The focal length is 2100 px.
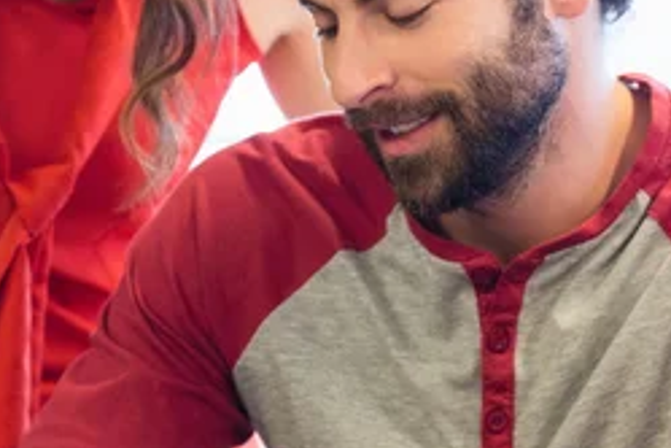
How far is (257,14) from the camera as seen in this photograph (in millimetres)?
1975

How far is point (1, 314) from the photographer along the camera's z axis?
73.3 inches

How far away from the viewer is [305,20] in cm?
200

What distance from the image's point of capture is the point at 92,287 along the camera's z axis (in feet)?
6.43

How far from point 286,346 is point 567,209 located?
0.24 m

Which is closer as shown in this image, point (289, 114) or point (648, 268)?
point (648, 268)

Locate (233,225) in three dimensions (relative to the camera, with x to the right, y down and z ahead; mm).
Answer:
(-80, 1, 1658)

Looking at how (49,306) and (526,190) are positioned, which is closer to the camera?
(526,190)

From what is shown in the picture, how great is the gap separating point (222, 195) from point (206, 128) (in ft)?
0.98

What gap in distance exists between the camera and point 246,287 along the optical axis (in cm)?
164

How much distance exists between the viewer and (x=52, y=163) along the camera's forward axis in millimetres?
1908

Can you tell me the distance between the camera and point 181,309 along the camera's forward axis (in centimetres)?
165

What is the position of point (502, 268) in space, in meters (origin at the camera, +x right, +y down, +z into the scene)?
(0.13, 0.03, 1.58)

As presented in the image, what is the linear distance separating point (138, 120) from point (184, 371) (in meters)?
0.33

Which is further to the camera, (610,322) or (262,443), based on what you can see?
(262,443)

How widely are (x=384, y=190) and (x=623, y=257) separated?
0.21m

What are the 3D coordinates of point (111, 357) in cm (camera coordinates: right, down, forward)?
(-17, 10, 166)

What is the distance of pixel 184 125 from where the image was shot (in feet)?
6.30

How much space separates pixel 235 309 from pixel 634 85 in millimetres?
366

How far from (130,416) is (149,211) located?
394 mm

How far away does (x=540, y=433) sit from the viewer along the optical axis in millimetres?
1525
